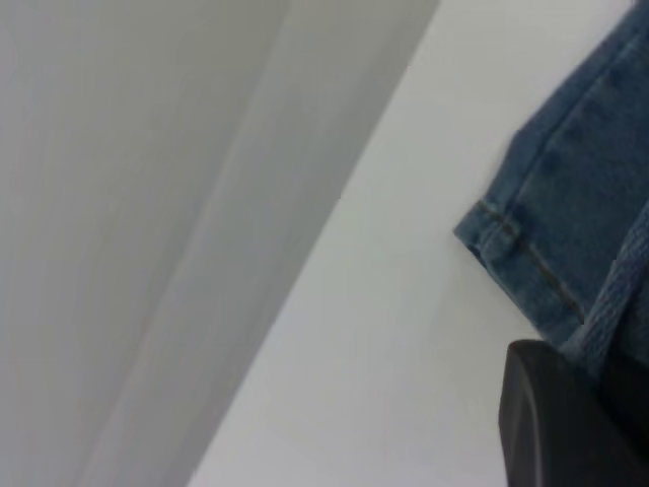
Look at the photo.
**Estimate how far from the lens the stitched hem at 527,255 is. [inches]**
9.3 in

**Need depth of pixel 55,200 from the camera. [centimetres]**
36.3 cm

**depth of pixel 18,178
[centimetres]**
35.8 cm

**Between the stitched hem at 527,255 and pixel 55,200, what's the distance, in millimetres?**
268 mm

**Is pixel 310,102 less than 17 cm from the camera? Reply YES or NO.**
NO

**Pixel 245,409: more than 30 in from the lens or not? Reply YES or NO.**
NO

